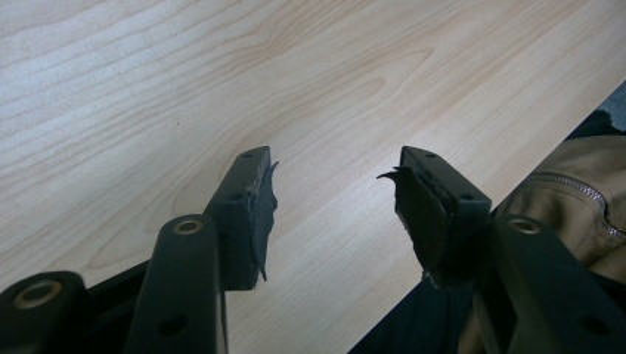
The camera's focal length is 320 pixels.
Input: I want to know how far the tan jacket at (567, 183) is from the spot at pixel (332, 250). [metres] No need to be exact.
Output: The distance of the tan jacket at (567, 183) from the spot at pixel (332, 250) is about 0.23 metres.
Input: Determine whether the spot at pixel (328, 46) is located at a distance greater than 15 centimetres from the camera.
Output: yes
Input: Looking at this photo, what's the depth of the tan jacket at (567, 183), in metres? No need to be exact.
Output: The range from the camera to the tan jacket at (567, 183) is 0.27 metres.
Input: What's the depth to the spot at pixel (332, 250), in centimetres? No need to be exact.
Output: The distance from the camera to the spot at pixel (332, 250) is 20 centimetres.
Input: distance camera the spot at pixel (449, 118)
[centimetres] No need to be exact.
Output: From the lens, the spot at pixel (449, 118) is about 23 centimetres away.
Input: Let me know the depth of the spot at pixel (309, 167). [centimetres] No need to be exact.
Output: From the lens, the spot at pixel (309, 167) is about 20 centimetres away.
